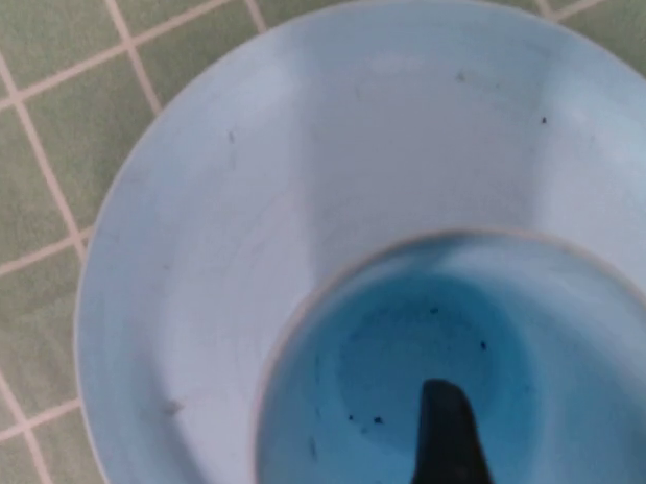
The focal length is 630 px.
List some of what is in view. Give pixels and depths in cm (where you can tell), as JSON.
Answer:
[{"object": "cup", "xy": [384, 347]}, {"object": "plate", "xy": [249, 180], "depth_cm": 18.7}]

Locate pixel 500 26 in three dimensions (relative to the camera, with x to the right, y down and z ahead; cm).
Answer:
(4.9, -6.0, 17.9)

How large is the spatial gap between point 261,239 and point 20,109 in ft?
0.282

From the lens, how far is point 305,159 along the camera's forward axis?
187 mm

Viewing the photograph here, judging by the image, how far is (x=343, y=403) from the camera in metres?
0.184

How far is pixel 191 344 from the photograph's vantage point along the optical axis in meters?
0.184

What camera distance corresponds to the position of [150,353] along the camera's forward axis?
181mm

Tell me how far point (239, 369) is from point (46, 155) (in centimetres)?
8.9

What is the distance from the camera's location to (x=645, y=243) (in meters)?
0.181

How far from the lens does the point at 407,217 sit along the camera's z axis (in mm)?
185

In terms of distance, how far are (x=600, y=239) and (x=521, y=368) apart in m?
0.044

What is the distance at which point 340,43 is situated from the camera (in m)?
0.182

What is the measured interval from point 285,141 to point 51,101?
0.244ft

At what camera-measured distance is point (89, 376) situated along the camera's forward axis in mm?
177

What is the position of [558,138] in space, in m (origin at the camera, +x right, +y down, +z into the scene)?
(0.068, -0.030, 0.184)
